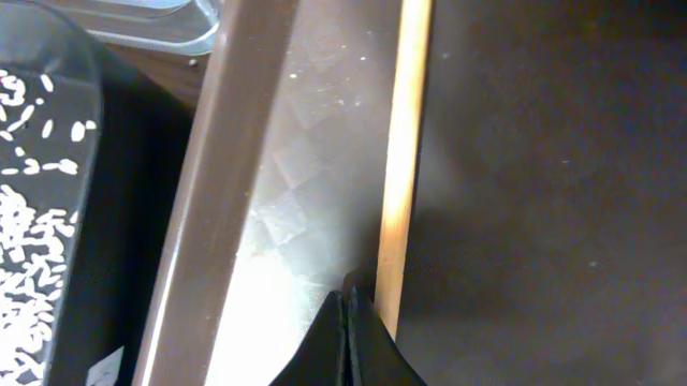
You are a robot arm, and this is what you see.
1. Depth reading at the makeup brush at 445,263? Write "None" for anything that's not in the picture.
None
2. Do you see a brown tray anywhere?
Yes
3. Give an estimate of the distance between the surface at 18,307 and the surface at 174,52.
Approximately 11.0 centimeters.
4. Where in the image do you see the chopstick, and how far from the camera (in centimeters)? Write "None" for anything that's not in the picture.
398,161, 9.6 centimeters
